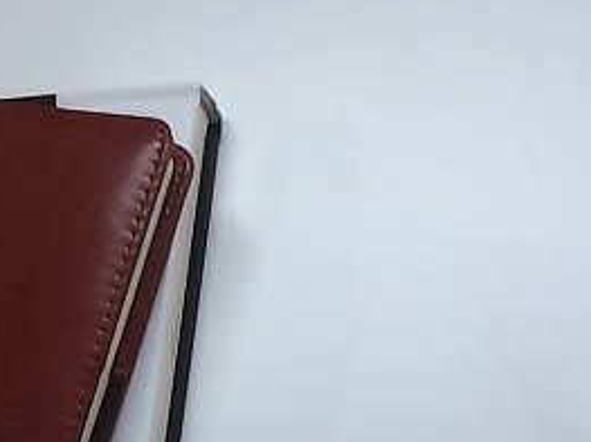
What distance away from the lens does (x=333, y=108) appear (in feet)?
1.120

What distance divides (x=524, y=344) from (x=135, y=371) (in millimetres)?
112

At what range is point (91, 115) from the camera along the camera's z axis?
31.2 centimetres

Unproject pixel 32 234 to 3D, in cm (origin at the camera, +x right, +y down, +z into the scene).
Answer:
(-7.9, 0.4, 30.2)

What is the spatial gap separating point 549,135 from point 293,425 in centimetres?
11.4

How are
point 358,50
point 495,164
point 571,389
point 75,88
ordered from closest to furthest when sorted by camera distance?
point 571,389 → point 495,164 → point 358,50 → point 75,88

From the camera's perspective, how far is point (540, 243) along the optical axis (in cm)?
30.4

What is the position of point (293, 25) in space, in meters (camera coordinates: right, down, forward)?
(-0.001, -0.066, 0.358)

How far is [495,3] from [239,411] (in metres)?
0.151

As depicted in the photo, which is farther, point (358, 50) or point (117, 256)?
point (358, 50)

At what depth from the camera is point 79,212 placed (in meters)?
0.299

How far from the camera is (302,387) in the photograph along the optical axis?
30.8cm

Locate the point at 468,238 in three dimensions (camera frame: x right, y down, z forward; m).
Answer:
(0.051, 0.006, 0.311)

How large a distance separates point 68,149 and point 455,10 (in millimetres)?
131

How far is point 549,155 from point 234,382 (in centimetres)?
11.5

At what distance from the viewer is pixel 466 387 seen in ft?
0.964

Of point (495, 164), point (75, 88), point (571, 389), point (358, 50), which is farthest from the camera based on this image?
point (75, 88)

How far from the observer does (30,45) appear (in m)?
0.393

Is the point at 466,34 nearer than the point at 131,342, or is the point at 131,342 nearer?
the point at 131,342

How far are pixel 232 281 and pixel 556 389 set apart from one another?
104 millimetres

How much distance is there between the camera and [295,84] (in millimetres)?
350

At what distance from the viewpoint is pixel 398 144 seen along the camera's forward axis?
32.9cm

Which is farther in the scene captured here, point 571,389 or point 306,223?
point 306,223
